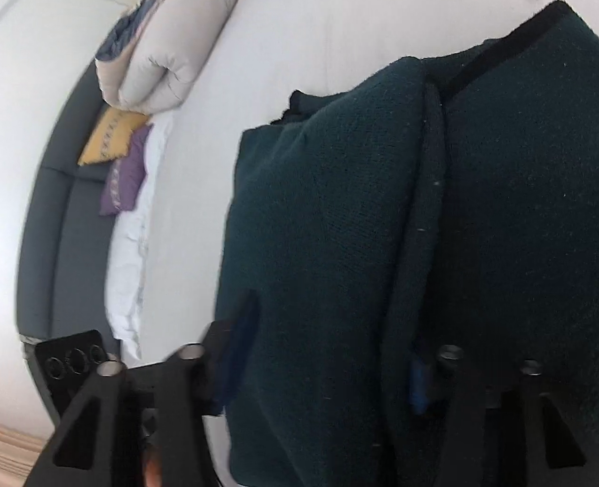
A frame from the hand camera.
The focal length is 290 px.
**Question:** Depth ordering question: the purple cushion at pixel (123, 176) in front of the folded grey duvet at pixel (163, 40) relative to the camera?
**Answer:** no

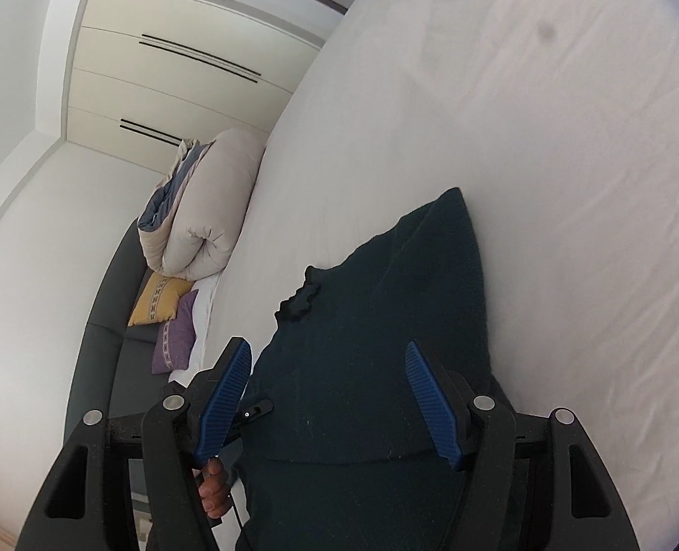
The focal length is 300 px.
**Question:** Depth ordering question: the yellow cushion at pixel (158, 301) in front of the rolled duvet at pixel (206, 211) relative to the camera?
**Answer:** no

